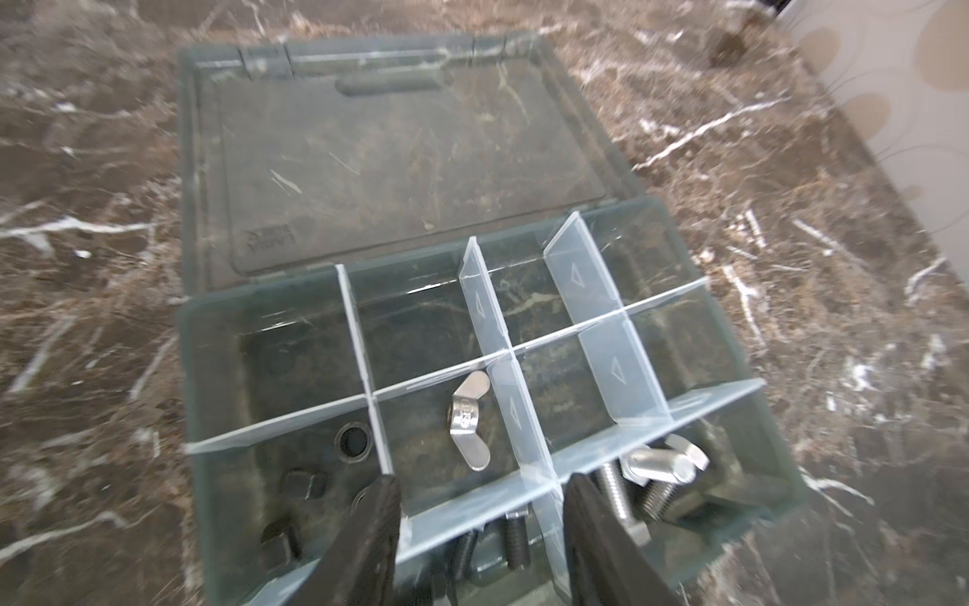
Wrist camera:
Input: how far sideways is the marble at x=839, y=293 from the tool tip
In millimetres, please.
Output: Right: 342 millimetres
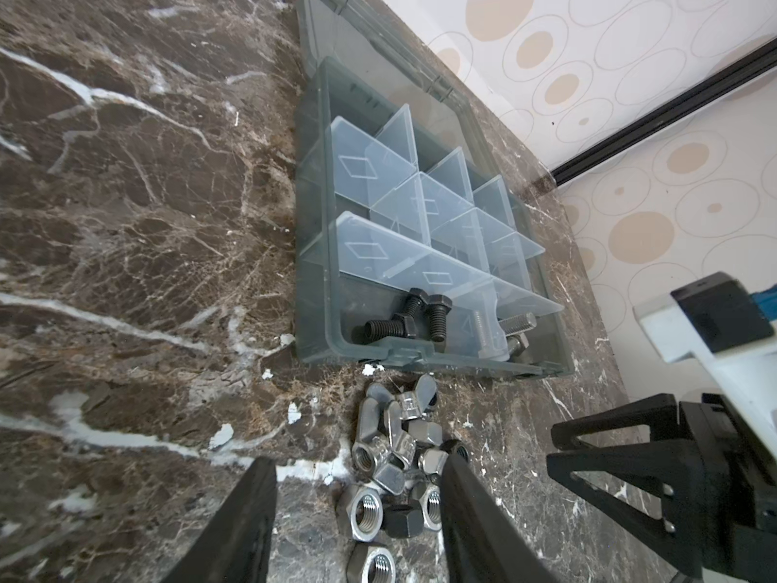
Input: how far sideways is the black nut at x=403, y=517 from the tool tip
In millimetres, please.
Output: Right: 29 millimetres
